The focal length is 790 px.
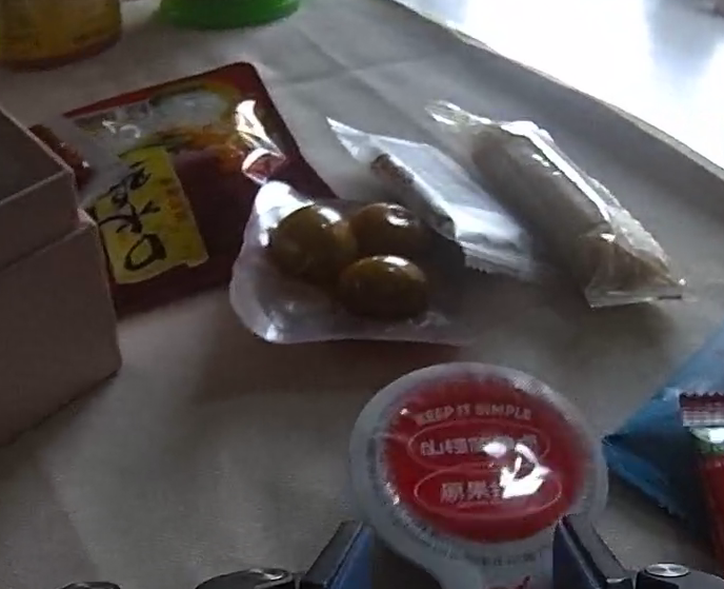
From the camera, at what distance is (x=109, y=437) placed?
0.201m

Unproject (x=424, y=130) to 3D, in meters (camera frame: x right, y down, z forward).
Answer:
(0.026, -0.071, 0.334)

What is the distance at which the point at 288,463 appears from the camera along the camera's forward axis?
19.6cm

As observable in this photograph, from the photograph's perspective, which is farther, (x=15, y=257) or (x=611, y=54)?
(x=611, y=54)

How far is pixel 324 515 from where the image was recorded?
184mm

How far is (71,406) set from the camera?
0.210 metres

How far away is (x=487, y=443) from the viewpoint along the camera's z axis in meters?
0.159

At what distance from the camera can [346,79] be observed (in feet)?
1.213

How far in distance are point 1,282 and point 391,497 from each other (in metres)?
0.106

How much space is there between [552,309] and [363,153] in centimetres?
9.3

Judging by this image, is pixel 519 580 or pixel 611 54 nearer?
pixel 519 580

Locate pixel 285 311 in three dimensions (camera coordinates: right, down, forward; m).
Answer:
(-0.022, 0.005, 0.221)

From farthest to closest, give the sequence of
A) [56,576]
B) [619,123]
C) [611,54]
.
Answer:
1. [611,54]
2. [619,123]
3. [56,576]

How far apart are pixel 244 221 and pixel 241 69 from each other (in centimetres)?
10.5

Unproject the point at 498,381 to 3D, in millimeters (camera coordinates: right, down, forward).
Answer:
(30, 19, 171)

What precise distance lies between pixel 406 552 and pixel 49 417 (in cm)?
11.5

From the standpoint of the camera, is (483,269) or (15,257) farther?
(483,269)

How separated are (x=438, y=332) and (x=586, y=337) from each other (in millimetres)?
46

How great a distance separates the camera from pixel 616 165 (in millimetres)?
313

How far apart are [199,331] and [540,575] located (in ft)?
0.432

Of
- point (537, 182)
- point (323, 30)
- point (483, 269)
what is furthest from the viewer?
point (323, 30)

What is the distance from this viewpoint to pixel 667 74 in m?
1.804

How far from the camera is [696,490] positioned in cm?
17.8
